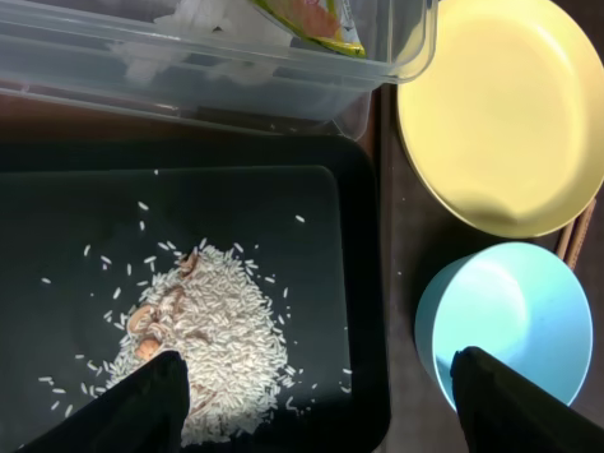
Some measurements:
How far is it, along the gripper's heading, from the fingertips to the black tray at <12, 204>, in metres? 0.139 m
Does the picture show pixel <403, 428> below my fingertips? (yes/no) Yes
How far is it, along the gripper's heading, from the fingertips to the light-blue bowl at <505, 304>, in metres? 0.168 m
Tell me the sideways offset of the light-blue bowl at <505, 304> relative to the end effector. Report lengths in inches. Right: 5.3 in
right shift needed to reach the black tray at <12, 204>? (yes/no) No
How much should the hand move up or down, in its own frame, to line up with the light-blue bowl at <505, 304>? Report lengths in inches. Down: 4.2 in
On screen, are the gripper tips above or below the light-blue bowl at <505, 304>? Below
